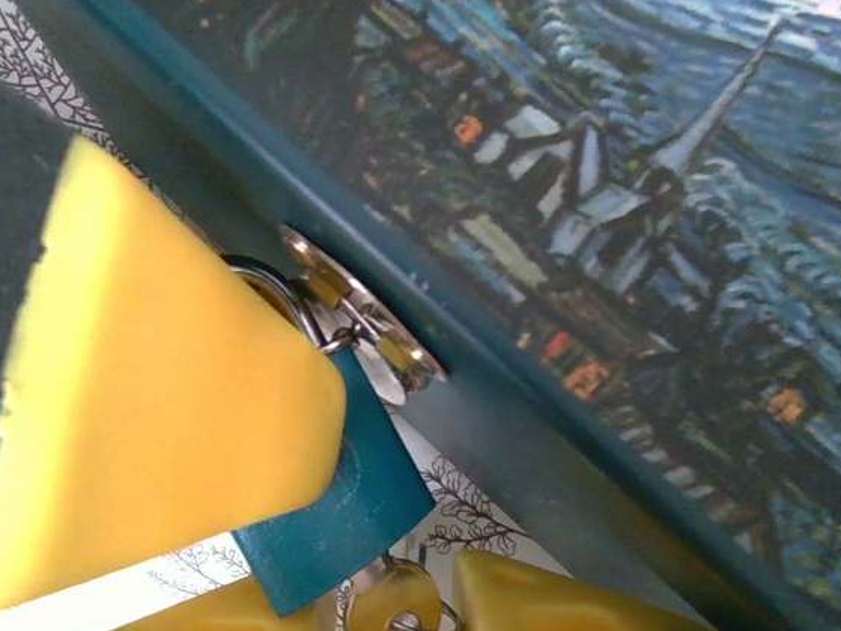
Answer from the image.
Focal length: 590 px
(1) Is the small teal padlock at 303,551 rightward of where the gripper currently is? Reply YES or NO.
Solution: NO
